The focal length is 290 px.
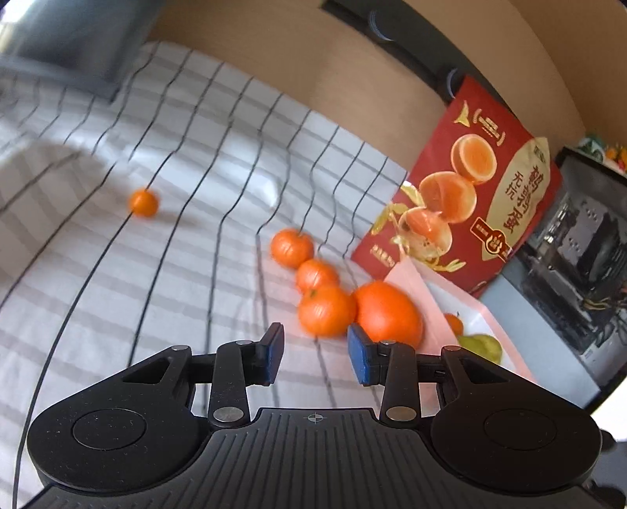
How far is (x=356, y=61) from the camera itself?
346 mm

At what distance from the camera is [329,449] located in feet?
0.157

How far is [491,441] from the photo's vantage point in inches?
1.74

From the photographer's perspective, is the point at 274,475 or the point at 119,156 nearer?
the point at 274,475

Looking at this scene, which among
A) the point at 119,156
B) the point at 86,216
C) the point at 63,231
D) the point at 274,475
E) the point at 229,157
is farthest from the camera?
the point at 229,157

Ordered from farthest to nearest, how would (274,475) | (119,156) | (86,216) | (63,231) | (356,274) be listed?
(356,274)
(119,156)
(86,216)
(63,231)
(274,475)

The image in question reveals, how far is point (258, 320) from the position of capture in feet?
0.767

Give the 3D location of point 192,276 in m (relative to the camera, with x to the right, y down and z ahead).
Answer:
(-0.101, 0.015, 0.229)

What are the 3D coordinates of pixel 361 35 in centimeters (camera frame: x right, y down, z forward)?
(6.8, -31.7, 32.4)

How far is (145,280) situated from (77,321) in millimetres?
68

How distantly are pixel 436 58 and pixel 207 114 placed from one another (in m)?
0.339

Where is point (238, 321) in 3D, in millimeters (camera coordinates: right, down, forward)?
(-58, 49, 219)

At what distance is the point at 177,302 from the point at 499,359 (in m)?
0.394

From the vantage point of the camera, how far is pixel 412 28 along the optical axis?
1.012ft

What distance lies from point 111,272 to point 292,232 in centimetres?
19.2

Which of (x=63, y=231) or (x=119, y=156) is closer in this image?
(x=63, y=231)

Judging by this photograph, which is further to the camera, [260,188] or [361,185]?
[361,185]

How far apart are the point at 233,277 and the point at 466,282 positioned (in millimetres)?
368

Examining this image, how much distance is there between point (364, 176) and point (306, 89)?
0.529ft

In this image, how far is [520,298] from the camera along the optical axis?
17.04 inches

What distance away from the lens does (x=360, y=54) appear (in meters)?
0.341

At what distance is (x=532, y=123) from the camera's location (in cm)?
41.9

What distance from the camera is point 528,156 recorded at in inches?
14.26
